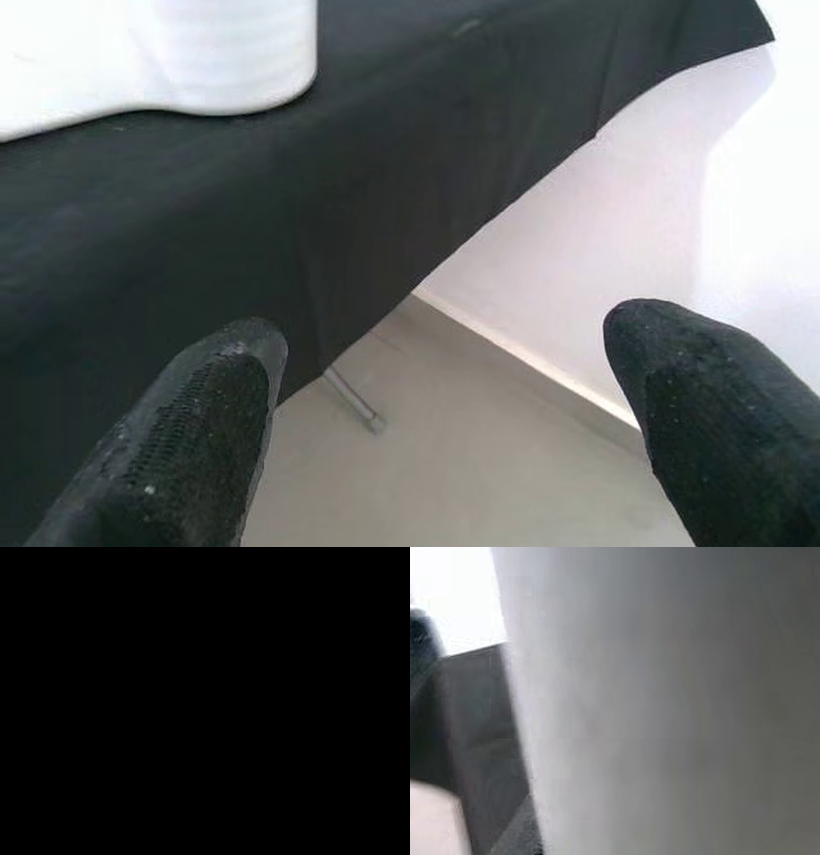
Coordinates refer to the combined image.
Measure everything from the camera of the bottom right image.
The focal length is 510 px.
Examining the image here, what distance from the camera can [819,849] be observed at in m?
0.051

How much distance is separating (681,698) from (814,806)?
0.68 inches

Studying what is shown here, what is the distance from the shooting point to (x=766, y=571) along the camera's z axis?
0.135 ft

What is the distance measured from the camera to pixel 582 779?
5.5cm

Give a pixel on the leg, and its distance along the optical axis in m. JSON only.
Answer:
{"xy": [754, 707], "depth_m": 0.045}

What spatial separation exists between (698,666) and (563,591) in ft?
0.046

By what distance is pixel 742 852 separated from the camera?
0.169 ft

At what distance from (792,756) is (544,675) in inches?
1.02

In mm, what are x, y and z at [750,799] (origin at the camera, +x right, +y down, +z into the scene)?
(13, 10, 49)

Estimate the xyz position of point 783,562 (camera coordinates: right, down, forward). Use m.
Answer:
(0.014, -0.011, 0.041)

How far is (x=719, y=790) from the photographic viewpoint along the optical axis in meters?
0.049

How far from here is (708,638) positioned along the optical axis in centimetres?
4.4

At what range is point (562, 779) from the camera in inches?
2.27

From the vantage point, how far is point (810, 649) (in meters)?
0.043
